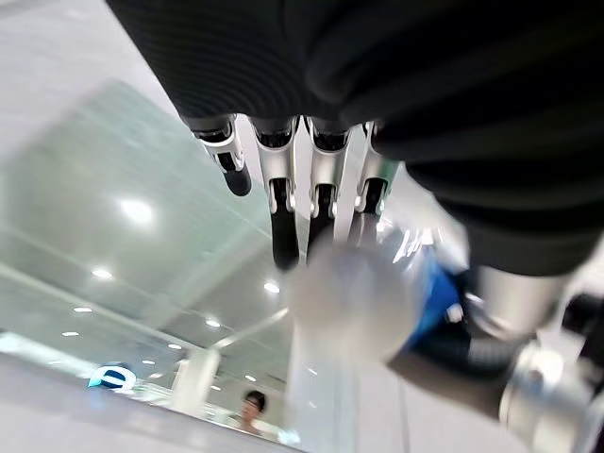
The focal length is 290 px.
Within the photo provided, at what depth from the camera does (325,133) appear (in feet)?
0.390

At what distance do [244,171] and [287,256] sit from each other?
0.161 ft

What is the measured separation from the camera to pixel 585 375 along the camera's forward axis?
0.470 feet

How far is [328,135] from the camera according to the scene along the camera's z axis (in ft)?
0.391

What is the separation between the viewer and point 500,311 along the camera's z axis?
0.133 m

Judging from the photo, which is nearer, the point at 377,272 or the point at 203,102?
the point at 203,102

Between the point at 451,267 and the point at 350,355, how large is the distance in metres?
0.081

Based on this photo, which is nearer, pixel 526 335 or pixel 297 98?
pixel 297 98

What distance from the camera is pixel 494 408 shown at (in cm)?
15.5

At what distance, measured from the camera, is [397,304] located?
139 millimetres

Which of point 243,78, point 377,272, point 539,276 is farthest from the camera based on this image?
point 377,272

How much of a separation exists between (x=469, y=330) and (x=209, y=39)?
0.571 ft

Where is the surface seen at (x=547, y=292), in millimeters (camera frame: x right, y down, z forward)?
(90, 17, 111)

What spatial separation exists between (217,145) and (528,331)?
16.7cm

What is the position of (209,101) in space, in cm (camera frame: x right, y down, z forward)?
(-2.4, -3.5, 7.1)

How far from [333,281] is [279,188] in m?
0.056

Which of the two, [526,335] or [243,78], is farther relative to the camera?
[526,335]

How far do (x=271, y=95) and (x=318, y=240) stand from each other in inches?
3.48

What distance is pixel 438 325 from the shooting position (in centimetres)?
16.7

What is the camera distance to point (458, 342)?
0.163 m

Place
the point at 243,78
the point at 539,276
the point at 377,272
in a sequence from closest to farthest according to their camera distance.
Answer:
the point at 243,78 → the point at 539,276 → the point at 377,272

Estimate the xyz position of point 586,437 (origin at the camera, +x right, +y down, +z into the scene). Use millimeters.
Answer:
(122, 84, 127)

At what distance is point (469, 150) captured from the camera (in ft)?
0.180
